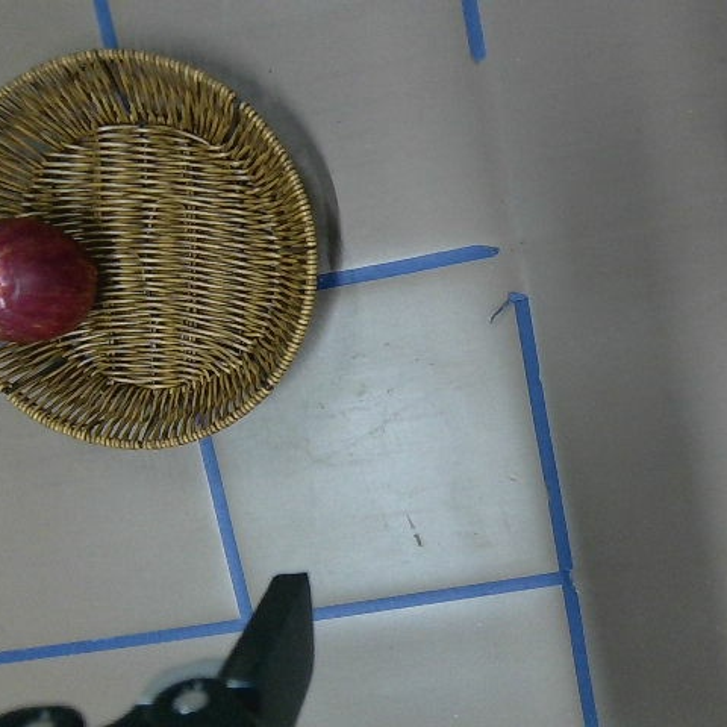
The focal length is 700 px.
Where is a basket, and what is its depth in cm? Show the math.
Location: (121, 147)
Edge pixels: (141, 53), (141, 447)
Span in pixels = 447 - 53 = 394 px
Real span ≈ 24.7 cm
Depth = focal length * real span / span in pixels = 700 * 24.7 / 394 = 43.9 cm
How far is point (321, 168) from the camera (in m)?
0.471
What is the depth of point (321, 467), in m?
0.500
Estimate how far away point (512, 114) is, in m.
0.459
